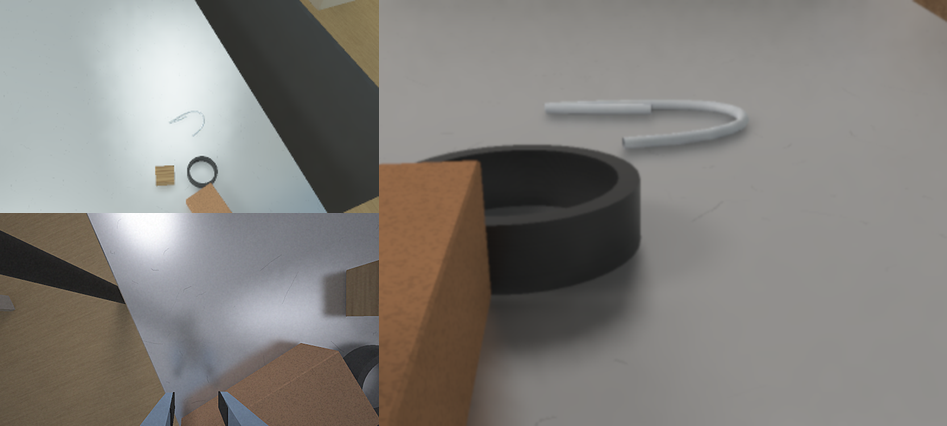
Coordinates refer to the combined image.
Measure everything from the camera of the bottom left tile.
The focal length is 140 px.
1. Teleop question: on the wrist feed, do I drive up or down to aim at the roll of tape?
up
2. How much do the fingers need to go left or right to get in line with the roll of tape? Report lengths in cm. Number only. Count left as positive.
-18.3
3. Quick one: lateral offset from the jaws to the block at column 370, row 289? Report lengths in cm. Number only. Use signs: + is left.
-18.2
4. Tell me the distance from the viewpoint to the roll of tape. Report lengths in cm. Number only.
15.6
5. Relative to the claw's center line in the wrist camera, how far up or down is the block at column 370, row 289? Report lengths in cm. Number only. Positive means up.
11.4
